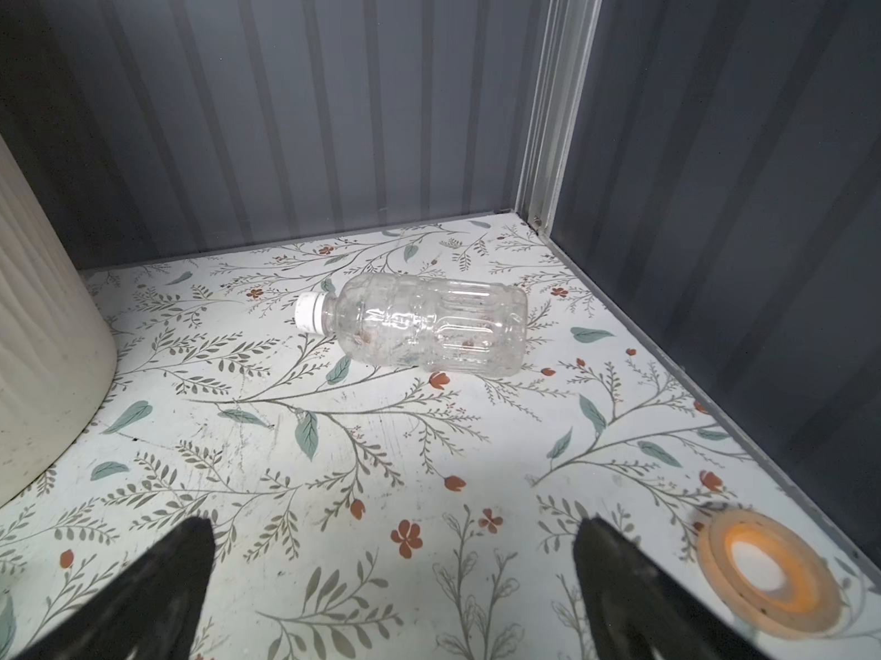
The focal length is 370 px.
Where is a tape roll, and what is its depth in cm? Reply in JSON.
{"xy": [797, 611], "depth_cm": 16.4}
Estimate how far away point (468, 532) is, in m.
0.198
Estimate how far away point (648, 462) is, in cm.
22.1
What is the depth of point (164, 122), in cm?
37.6
